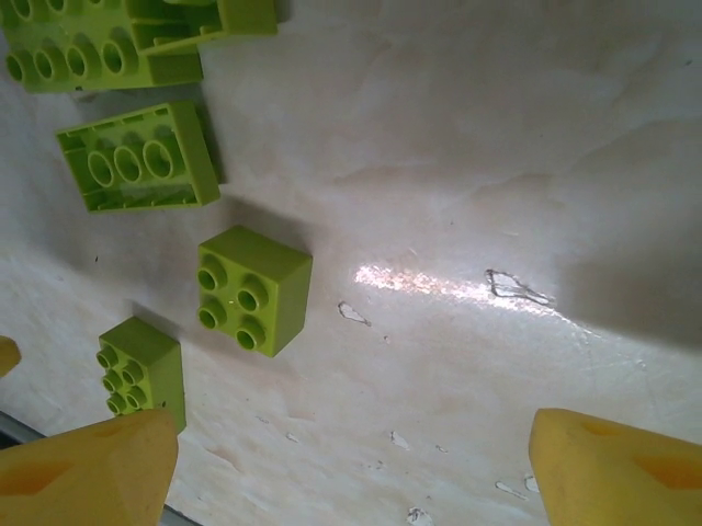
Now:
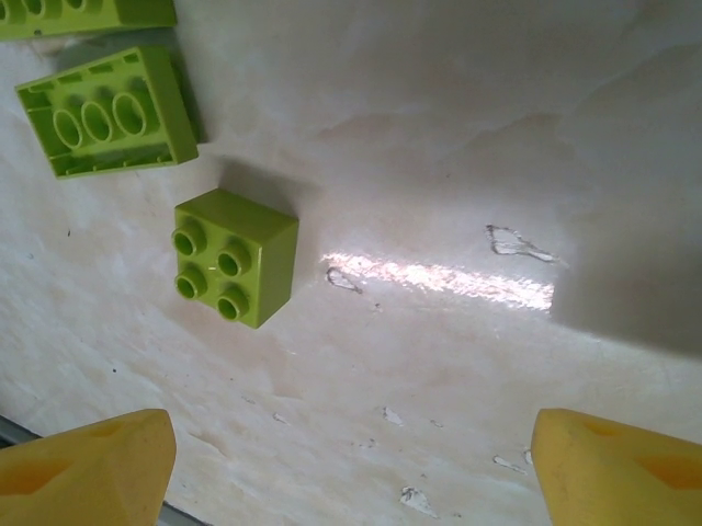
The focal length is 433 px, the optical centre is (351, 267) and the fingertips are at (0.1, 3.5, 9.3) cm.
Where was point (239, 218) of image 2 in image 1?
[257, 255]
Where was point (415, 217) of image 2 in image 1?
[420, 258]
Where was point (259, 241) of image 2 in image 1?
[276, 279]
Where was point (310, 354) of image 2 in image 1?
[322, 380]
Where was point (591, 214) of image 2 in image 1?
[585, 263]
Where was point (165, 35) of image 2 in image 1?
[192, 90]
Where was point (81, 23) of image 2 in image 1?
[118, 83]
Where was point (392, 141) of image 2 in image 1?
[399, 190]
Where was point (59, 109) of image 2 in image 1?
[93, 151]
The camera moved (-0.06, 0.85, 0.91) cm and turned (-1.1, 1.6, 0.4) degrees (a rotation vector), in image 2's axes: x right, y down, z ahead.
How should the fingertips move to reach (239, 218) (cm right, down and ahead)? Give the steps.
Same point in image 1: (257, 255)
Lens distortion: small
Without the rotation = (257, 255) rotated by (1.1, -1.6, -0.4) degrees = (244, 247)
Shift in y = 247 - 218 = 29 px
Pixels from centre = 247 - 267 = -20 px
Depth = (focal length * move down - pixels from centre * move ahead) / shift = (433 * 0.85 - (-20) * 0.91) / 29 = (368.05 - (-18.2)) / 29 = 386.25 / 29 = 13.3 cm
Right of the camera = (x - centre x) * depth / focal length = (239 - 351) * 13.3 / 433 = -3.4 cm
Down from the camera = (y - centre y) * depth / focal length = (218 - 267) * 13.3 / 433 = -1.5 cm
From the fingertips = (right, down, depth) - fingertips = (-3.4, -1.5, 13.3) - (0.1, 3.5, 9.3) = (-3.5, -5.0, 4.0) cm
Between the fingers? no
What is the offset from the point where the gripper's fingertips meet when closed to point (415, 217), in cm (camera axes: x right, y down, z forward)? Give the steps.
Same point in image 1: (420, 258)
Lens distortion: small
Without the rotation = (420, 258) rotated by (1.1, -1.6, -0.4) degrees = (408, 249)
Shift in y = 249 - 217 = 32 px
Pixels from centre = 249 - 267 = -18 px
Depth = (focal length * move down - pixels from centre * move ahead) / shift = (433 * 0.85 - (-18) * 0.91) / 32 = (368.05 - (-16.38)) / 32 = 384.43 / 32 = 12.0 cm
Right of the camera = (x - centre x) * depth / focal length = (415 - 351) * 12.0 / 433 = 1.8 cm
Down from the camera = (y - centre y) * depth / focal length = (217 - 267) * 12.0 / 433 = -1.4 cm
From the fingertips = (right, down, depth) - fingertips = (1.8, -1.4, 12.0) - (0.1, 3.5, 9.3) = (1.7, -4.9, 2.7) cm
Between the fingers? no
